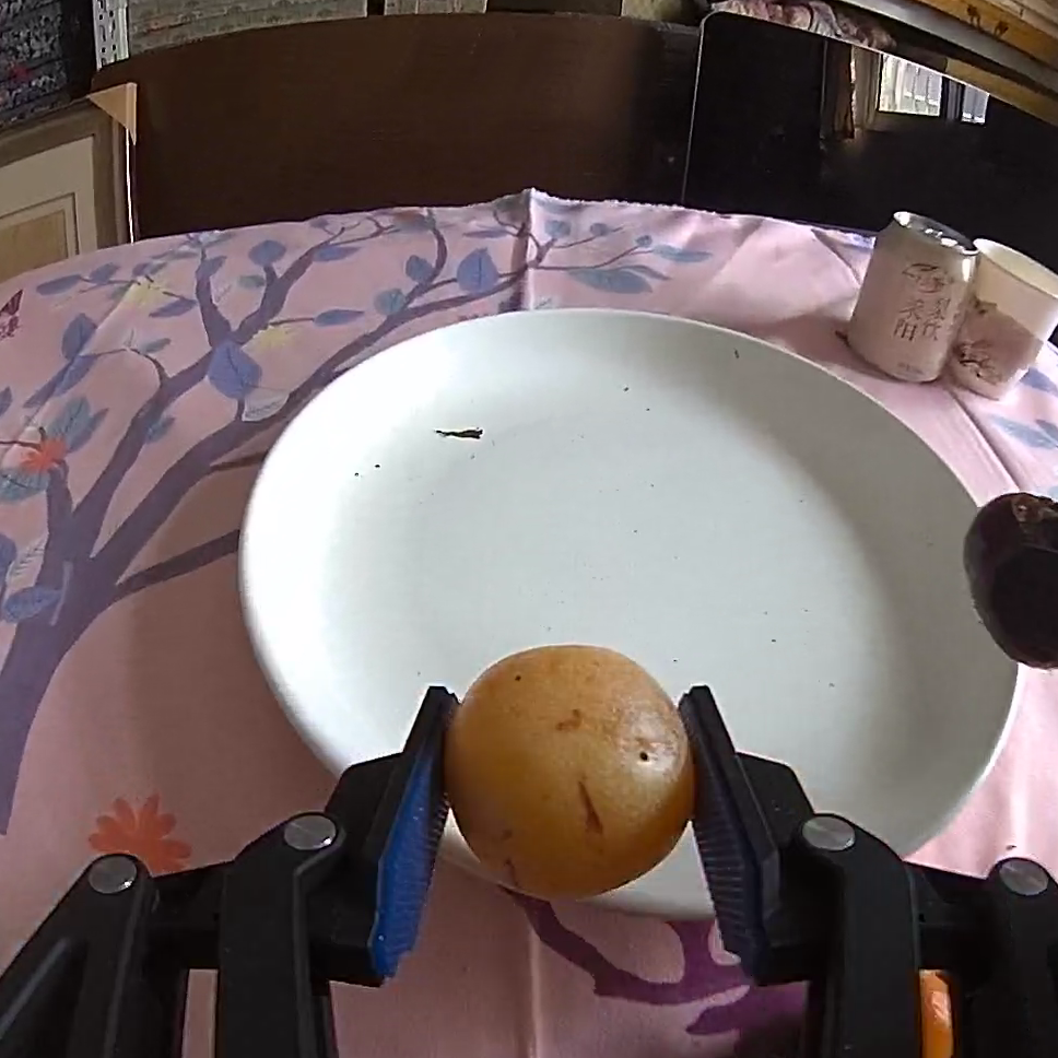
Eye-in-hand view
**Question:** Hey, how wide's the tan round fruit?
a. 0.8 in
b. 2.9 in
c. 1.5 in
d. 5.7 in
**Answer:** c. 1.5 in

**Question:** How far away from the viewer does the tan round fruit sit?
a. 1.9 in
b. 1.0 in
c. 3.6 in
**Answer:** c. 3.6 in

